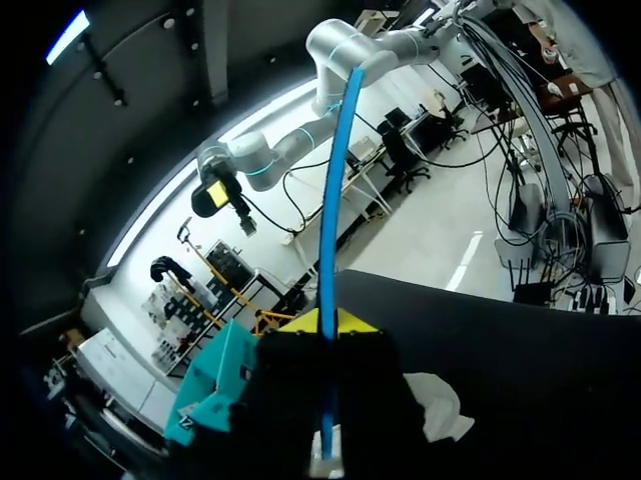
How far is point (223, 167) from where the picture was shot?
0.403 metres

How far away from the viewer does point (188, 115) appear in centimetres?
237.4

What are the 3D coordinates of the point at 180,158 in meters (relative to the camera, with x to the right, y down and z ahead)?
(-2.132, -1.134, 2.428)

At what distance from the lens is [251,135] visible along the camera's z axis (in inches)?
20.40

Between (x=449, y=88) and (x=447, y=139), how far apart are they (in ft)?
8.790

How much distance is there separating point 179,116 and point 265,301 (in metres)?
3.245

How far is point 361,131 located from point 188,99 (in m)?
3.076

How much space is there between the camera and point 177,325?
92.78 inches

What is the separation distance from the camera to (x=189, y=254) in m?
2.706

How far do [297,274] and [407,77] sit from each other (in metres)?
5.096

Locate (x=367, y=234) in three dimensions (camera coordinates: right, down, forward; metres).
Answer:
(0.608, -0.011, 3.032)

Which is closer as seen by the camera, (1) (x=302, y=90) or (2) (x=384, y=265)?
(2) (x=384, y=265)

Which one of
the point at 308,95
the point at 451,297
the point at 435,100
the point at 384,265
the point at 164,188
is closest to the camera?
the point at 451,297

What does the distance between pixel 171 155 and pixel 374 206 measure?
3.466m

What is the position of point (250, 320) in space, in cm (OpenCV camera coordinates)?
(-113.7, 130.6, 290.1)

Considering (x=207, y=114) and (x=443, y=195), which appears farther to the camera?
(x=207, y=114)

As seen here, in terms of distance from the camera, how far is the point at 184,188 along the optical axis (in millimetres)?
2677

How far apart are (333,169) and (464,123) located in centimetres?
505.4

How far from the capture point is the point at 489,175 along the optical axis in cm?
167.4

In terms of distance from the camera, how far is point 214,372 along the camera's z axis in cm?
59.0

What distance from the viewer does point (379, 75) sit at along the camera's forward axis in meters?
0.353

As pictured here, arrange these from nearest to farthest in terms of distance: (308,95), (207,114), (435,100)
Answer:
1. (207,114)
2. (435,100)
3. (308,95)

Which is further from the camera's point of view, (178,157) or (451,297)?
(178,157)
